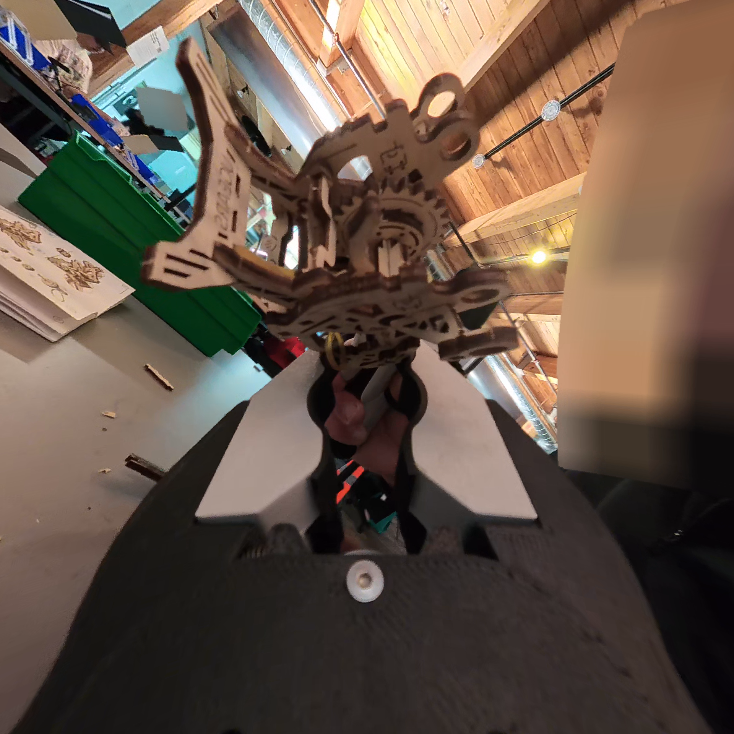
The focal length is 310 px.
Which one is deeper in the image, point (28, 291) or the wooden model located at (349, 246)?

point (28, 291)

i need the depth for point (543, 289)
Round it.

398 centimeters

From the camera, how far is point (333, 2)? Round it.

279 centimeters

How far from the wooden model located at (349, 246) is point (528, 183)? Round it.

385 centimeters

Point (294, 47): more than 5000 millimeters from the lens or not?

no

